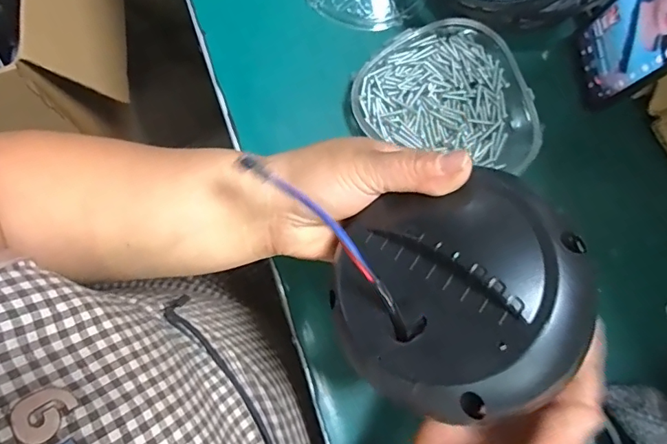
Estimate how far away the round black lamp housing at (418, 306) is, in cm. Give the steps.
Edge pixels: (242, 163), (579, 367)
Actual span ≈ 19.4 cm
Apparent span = sqrt((579 - 242)^2 + (367 - 163)^2) = 394 px
Focal length ≈ 500 px
Distance from the camera = focal length * actual span / apparent span = 500 * 19.4 / 394 = 24.6 cm
